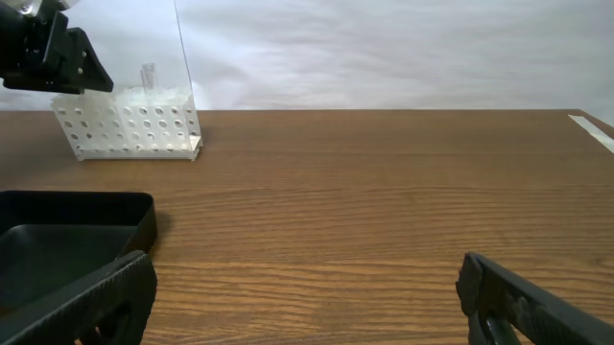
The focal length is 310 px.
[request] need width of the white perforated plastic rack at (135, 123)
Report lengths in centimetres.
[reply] Roughly 9.9 cm.
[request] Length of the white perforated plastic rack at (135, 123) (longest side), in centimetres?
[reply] I'd put the white perforated plastic rack at (135, 123) at 18.9 cm.
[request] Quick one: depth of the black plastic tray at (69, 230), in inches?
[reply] About 13.4 in.
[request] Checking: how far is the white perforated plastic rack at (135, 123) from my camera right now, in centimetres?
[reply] Its depth is about 43.3 cm.
